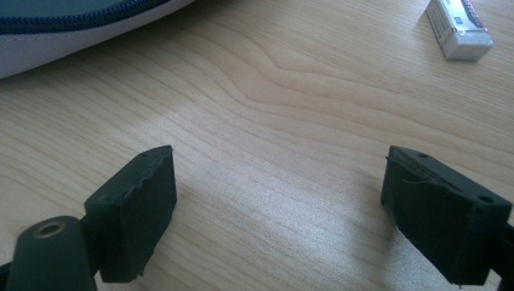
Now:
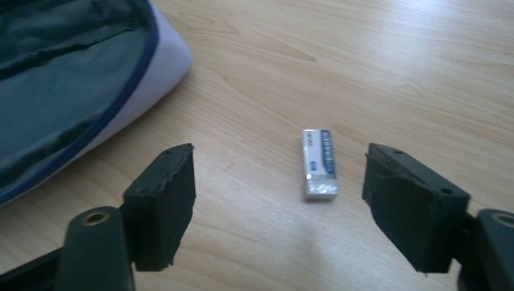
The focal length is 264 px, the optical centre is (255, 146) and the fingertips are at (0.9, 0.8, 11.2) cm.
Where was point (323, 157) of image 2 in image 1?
[468, 14]
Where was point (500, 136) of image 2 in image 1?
out of view
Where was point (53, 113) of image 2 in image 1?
out of view
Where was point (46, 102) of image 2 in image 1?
out of view
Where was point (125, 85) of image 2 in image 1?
out of view
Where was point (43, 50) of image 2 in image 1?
out of view
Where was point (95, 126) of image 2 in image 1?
out of view
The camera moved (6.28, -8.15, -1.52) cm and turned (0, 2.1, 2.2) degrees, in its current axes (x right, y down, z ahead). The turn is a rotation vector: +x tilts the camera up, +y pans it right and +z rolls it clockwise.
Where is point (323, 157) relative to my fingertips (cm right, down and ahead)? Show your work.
Match in image 1: (468, 14)
Lens distortion: small
Corrected for the turn = (468, 14) rotated by (0, -2.1, -2.2) degrees = (447, 10)
Shift in y = 10 - 157 = -147 px
Pixels from centre = 10 - 146 = -136 px
Depth = (focal length · move down - pixels from centre · move ahead) / shift = (264 · (-8.15) - (-136) · (-1.52)) / (-147) = (-2151.6 - 206.72) / (-147) = -2358.32 / (-147) = 16.0 cm
Right of the camera = (x - centre x) · depth / focal length = (323 - 255) · 16.0 / 264 = 4.1 cm
Down from the camera = (y - centre y) · depth / focal length = (157 - 146) · 16.0 / 264 = 0.7 cm
Offset = (right, down, depth) - fingertips = (4.1, 0.7, 16.0) - (0.9, 0.8, 11.2) = (3.2, -0.1, 4.8) cm
Between the fingers? no
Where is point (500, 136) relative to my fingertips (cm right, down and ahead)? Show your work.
Match in image 1: out of view, so can't triangulate
Depth ≈ 17.9 cm
Right of the camera = (x - centre x) · depth / focal length = (500 - 255) · 17.9 / 264 = 16.6 cm
Down from the camera = (y - centre y) · depth / focal length = (136 - 146) · 17.9 / 264 = -0.7 cm
Offset = (right, down, depth) - fingertips = (16.6, -0.7, 17.9) - (0.9, 0.8, 11.2) = (15.7, -1.5, 6.7) cm
Between the fingers? no
